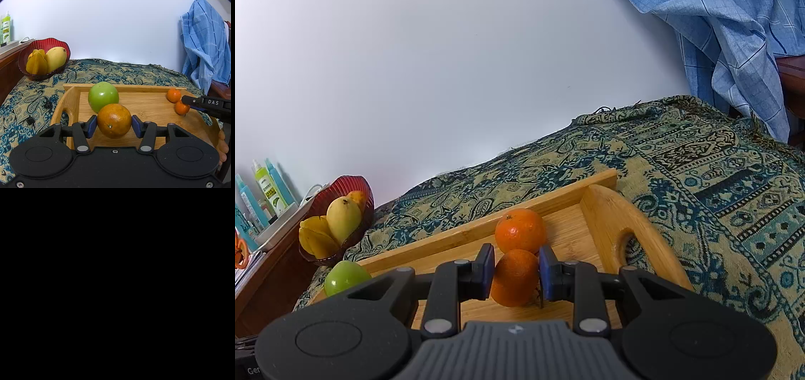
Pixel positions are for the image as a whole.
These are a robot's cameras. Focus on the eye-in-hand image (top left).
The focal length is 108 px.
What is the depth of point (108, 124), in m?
0.125
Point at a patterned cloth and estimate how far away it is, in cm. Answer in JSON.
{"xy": [36, 95], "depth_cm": 22.9}
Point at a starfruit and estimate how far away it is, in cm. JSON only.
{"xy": [36, 64], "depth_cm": 25.7}
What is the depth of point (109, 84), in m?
0.200
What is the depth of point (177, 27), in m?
0.535
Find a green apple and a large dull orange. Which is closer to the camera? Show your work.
Green apple: pixel (103, 98), depth ≈ 18.2 cm
Large dull orange: pixel (114, 120), depth ≈ 12.4 cm
Depths: 12.4 < 18.2
Closer: large dull orange
